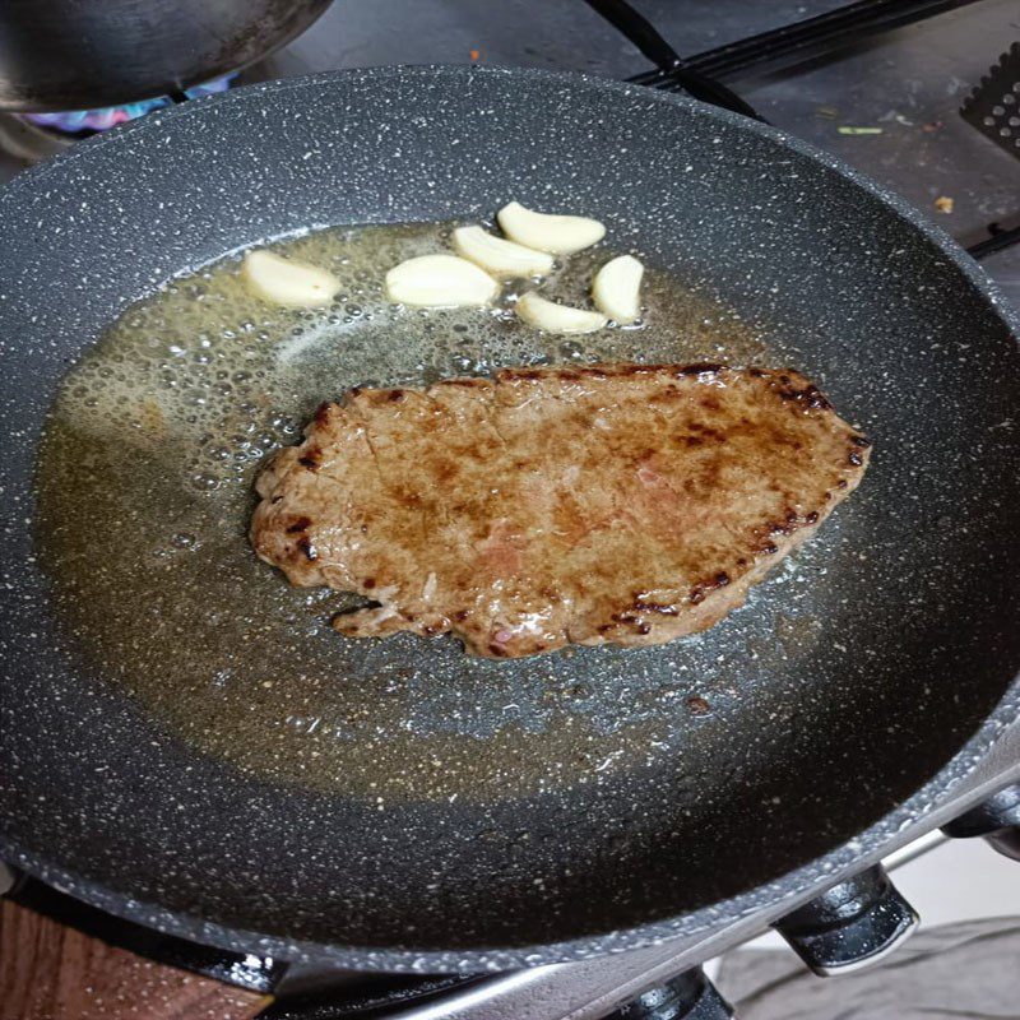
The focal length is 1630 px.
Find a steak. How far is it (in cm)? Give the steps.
Position in the image: (557, 502)
Edge pixels: (251, 533), (863, 472)
Size in the image = √((863 − 251)² + (533 − 472)²) = 615 px
Real size ≈ 16.0 cm
Depth = focal length × real size / size in the image = 1630 × 16.0 / 615 = 42.4 cm
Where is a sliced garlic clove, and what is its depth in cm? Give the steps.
Position in the image: (440, 283)
Edge pixels: (386, 281), (499, 286)
Size in the image = √((499 − 386)² + (286 − 281)²) = 113 px
Real size ≈ 3.3 cm
Depth = focal length × real size / size in the image = 1630 × 3.3 / 113 = 47.6 cm
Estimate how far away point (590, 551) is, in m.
0.417
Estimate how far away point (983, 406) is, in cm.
45.3
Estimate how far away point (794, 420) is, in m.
0.443
